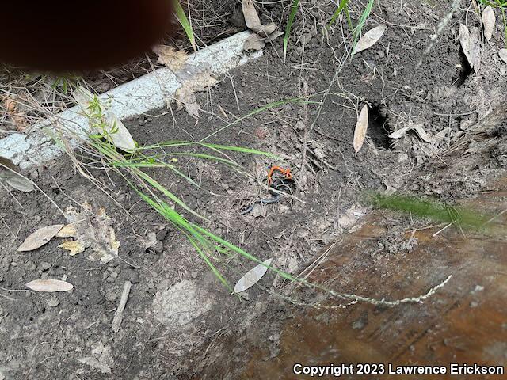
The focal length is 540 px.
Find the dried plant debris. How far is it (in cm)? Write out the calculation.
Pixel: (93, 233)
Endpoints: (71, 207), (110, 260)
Apparent span = sqrt((110 - 71)^2 + (260 - 207)^2) = 66 px
Actual span: about 8.7 cm
Distance from the camera = focal length * actual span / apparent span = 540 * 8.7 / 66 = 71.2 cm
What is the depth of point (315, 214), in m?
0.783
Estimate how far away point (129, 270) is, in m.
0.709
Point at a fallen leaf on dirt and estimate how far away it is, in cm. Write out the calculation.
Pixel: (108, 121)
Endpoints: (75, 89), (133, 150)
Apparent span = sqrt((133 - 75)^2 + (150 - 89)^2) = 84 px
Actual span: about 11.1 cm
Distance from the camera = focal length * actual span / apparent span = 540 * 11.1 / 84 = 71.4 cm
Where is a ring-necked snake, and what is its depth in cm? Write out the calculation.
Pixel: (274, 188)
Endpoints: (245, 214), (290, 170)
Apparent span = sqrt((290 - 245)^2 + (214 - 170)^2) = 63 px
Actual span: about 9.3 cm
Distance from the camera = focal length * actual span / apparent span = 540 * 9.3 / 63 = 79.7 cm
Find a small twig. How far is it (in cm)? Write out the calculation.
Pixel: (121, 307)
Endpoints: (114, 331), (129, 281)
Apparent span = sqrt((129 - 114)^2 + (331 - 281)^2) = 52 px
Actual span: about 6.7 cm
Distance from the camera = focal length * actual span / apparent span = 540 * 6.7 / 52 = 69.6 cm
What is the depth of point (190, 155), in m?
0.740
